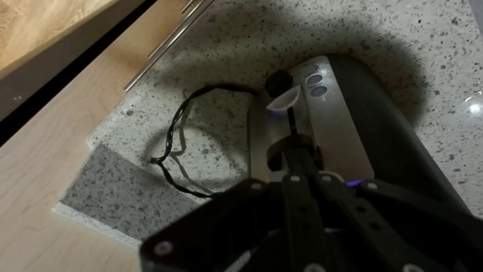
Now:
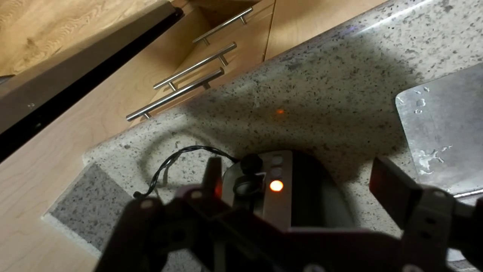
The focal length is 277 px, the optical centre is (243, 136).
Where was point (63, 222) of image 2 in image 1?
[79, 209]
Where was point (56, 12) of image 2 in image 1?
[39, 29]
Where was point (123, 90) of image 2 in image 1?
[117, 68]
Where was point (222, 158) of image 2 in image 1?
[242, 97]
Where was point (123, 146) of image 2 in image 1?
[125, 112]
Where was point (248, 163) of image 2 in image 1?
[275, 80]
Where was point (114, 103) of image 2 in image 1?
[110, 82]
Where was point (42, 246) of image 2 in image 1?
[61, 241]
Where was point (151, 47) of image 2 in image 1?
[139, 23]
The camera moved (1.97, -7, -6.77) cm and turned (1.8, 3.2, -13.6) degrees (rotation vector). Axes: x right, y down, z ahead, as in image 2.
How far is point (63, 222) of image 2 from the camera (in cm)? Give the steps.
In image 1: (79, 209)
Lens distortion: small
With the camera's turn undone = (79, 209) rotated by (-1.8, -3.2, 13.6) degrees = (42, 177)
Shift in y = 177 - 222 = -45 px
Pixels from centre = 177 - 136 = 41 px
Depth = (focal length * move down - pixels from centre * move ahead) / shift = (277 * (-7) - 41 * (-6.77)) / (-45) = (-1939 - (-277.57)) / (-45) = -1661.43 / (-45) = 36.9 cm
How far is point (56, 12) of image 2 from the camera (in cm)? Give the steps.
In image 1: (39, 29)
Lens distortion: small
With the camera's turn undone = (39, 29) rotated by (-1.8, -3.2, 13.6) degrees = (49, -13)
Shift in y = -13 - 12 = -25 px
Pixels from centre = -13 - 136 = -149 px
Depth = (focal length * move down - pixels from centre * move ahead) / shift = (277 * (-7) - (-149) * (-6.77)) / (-25) = (-1939 - 1008.73) / (-25) = -2947.73 / (-25) = 117.9 cm
